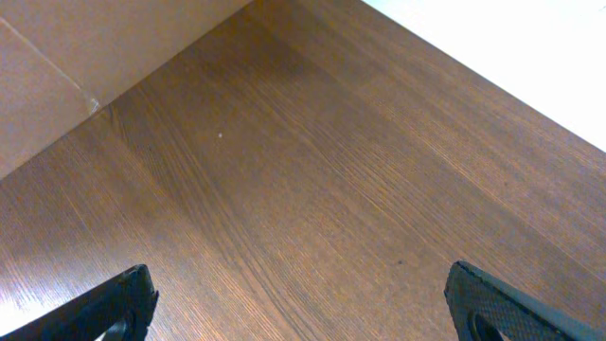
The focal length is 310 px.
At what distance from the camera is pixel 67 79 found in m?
0.387

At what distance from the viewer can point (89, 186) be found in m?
0.399

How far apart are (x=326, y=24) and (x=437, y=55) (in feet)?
0.593

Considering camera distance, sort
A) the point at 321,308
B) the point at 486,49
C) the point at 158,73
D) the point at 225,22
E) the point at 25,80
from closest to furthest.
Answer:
the point at 321,308, the point at 25,80, the point at 486,49, the point at 158,73, the point at 225,22

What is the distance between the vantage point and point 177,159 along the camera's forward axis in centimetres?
40.9

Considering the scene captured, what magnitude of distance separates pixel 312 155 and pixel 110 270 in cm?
27.7

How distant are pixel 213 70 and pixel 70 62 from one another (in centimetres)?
17.8

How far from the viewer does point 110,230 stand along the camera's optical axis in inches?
14.74

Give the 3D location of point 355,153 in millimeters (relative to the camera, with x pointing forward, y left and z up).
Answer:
(400, -66, 23)

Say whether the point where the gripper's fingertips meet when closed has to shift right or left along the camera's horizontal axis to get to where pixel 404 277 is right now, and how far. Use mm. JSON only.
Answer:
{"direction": "right", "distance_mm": 112}

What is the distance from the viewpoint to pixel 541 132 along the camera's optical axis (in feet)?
1.314

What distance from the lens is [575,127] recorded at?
0.392 m

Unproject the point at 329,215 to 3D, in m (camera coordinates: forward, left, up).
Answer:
(0.369, -0.029, -0.053)

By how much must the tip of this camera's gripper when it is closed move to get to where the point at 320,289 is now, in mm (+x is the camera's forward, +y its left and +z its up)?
(242, -18, -96)

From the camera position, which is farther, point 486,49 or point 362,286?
point 486,49

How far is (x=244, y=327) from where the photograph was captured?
32.5 centimetres

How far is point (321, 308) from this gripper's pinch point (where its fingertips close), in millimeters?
261

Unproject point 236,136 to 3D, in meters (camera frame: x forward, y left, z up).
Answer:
(0.419, 0.093, 0.047)

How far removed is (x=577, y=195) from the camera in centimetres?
36.5

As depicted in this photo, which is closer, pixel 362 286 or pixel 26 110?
pixel 362 286

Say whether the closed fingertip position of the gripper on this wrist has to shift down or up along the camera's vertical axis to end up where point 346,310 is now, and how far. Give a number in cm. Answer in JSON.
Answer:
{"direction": "down", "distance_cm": 11.5}

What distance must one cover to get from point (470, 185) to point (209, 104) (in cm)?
36.4

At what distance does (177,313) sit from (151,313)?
277 mm

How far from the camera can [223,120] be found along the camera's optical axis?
0.430 metres

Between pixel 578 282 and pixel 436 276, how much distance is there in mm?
149

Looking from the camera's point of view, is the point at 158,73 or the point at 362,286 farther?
the point at 158,73

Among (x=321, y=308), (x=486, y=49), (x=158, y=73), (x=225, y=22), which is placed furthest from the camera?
(x=225, y=22)
